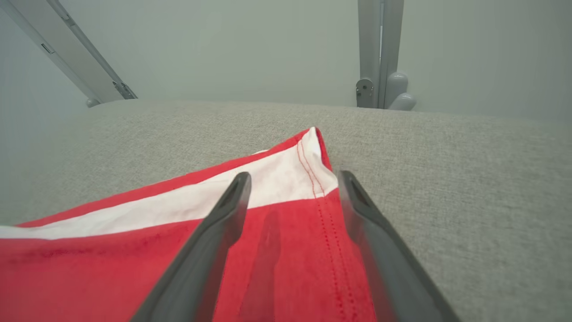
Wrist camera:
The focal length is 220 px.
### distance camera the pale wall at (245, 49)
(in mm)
537 mm

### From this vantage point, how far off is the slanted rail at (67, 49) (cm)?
77.1 cm

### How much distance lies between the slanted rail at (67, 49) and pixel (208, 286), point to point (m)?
1.149 m

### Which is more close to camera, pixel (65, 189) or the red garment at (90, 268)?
The red garment at (90, 268)

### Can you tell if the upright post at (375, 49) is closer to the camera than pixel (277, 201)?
No

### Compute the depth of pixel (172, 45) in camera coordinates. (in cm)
63.5 cm

